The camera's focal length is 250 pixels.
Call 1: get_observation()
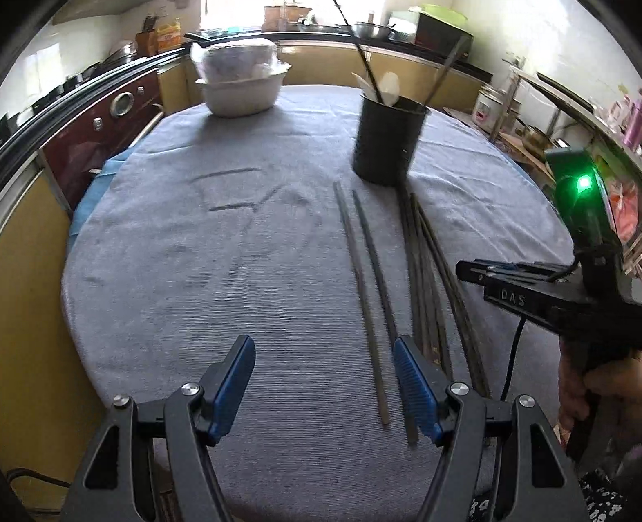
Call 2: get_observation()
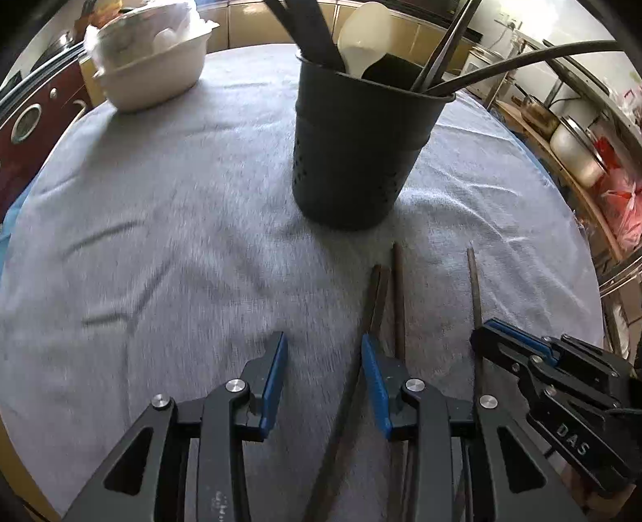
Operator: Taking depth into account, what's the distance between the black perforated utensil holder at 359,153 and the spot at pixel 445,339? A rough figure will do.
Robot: 12 centimeters
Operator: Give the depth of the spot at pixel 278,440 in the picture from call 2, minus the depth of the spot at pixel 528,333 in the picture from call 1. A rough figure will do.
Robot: -8 centimeters
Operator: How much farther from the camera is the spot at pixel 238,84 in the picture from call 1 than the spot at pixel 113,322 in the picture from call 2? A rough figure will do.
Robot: 23 centimeters
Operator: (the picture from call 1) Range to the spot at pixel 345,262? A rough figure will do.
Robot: 21 centimeters
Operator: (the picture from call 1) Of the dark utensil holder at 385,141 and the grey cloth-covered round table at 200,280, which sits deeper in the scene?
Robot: The dark utensil holder
